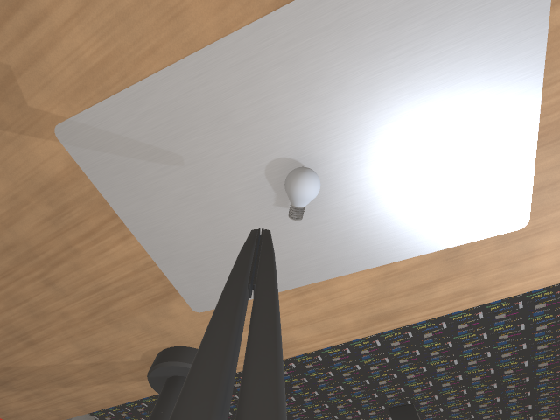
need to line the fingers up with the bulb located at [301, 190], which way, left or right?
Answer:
right
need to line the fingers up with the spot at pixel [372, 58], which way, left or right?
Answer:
right
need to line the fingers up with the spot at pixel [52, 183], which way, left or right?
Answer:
left
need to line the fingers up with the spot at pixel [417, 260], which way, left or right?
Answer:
right
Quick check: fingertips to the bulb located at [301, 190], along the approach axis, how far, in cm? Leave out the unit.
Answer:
4.6
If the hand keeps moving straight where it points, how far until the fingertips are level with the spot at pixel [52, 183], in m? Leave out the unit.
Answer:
0.079
